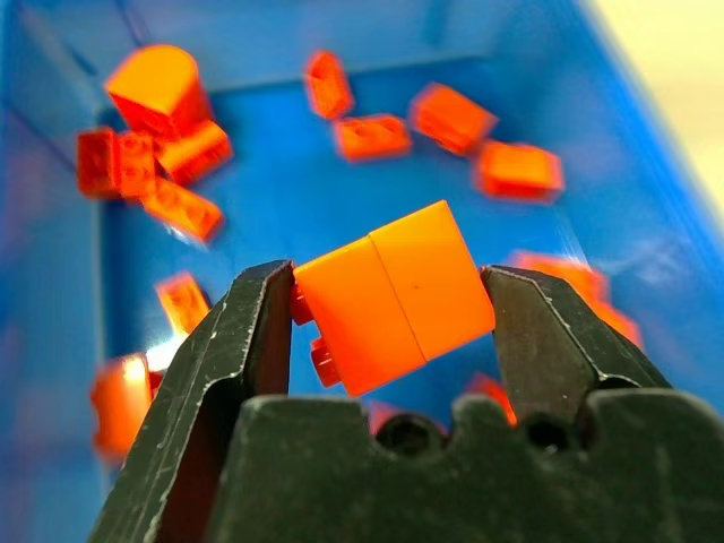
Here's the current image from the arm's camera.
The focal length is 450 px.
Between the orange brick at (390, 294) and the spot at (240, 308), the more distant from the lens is the orange brick at (390, 294).
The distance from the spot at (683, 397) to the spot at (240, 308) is 6.7 cm.
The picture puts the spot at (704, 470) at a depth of 5.1 cm.
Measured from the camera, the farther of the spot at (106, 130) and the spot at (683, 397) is the spot at (106, 130).
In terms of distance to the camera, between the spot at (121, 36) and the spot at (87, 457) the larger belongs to the spot at (121, 36).
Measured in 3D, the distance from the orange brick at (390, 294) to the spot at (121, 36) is 16.5 cm.
